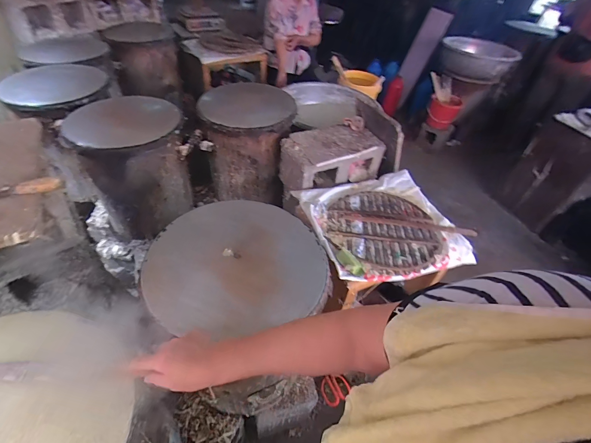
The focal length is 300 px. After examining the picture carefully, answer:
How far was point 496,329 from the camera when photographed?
0.656 ft

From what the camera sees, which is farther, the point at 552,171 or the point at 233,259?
the point at 552,171

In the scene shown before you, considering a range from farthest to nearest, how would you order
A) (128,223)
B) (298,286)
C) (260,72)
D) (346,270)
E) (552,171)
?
(260,72)
(552,171)
(128,223)
(346,270)
(298,286)

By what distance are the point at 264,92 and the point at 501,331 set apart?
1228 mm

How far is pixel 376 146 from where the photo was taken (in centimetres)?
112.4

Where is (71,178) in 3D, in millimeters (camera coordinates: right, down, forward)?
(-1012, -193, 1341)

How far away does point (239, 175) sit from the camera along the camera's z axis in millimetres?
1252

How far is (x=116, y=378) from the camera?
0.450m

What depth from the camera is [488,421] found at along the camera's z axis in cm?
17.5

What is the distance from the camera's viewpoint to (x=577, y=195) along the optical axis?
1.744 metres

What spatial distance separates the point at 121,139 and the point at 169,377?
0.916 metres

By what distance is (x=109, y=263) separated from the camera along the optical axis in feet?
4.765

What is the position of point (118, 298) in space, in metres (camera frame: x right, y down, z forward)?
(-0.573, 0.249, 0.962)

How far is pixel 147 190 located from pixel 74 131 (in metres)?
0.288

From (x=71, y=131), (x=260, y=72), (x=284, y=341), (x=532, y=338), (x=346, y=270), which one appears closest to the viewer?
(x=532, y=338)

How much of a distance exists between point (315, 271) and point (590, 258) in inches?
84.02

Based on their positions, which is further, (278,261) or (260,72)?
(260,72)

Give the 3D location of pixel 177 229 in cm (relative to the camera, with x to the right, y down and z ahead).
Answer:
(-26.8, 1.8, 67.7)

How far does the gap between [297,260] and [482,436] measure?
19.31 inches

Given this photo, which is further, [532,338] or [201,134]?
[201,134]

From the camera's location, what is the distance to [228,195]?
4.409ft

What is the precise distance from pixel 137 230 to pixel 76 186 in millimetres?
433

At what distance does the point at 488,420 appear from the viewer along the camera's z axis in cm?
17.5
